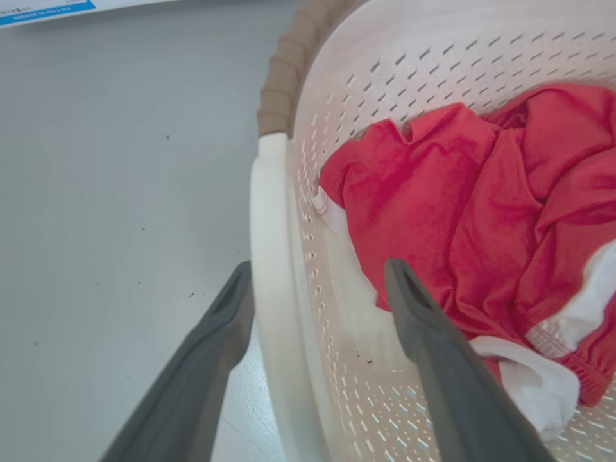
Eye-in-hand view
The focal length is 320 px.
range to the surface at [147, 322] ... 0.223m
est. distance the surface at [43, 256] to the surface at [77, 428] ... 0.122m
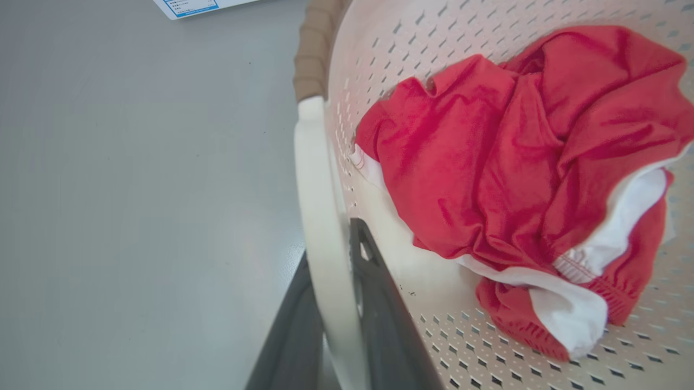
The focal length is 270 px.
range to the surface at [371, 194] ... 0.195m
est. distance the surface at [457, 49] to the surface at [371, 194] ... 0.112m
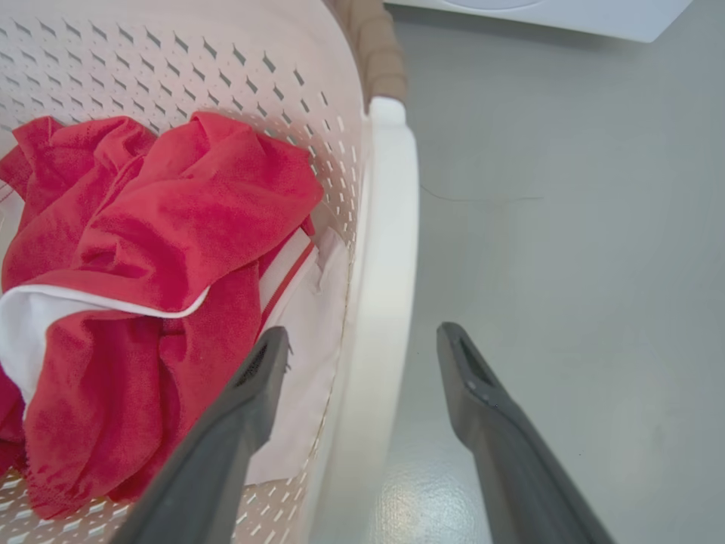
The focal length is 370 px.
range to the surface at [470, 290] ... 0.215m
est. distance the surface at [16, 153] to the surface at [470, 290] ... 0.279m
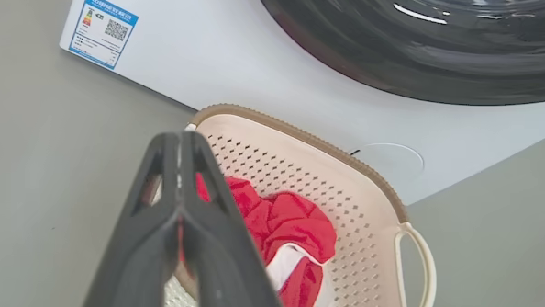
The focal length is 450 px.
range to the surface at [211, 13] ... 0.508m
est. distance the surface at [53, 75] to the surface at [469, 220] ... 0.764m
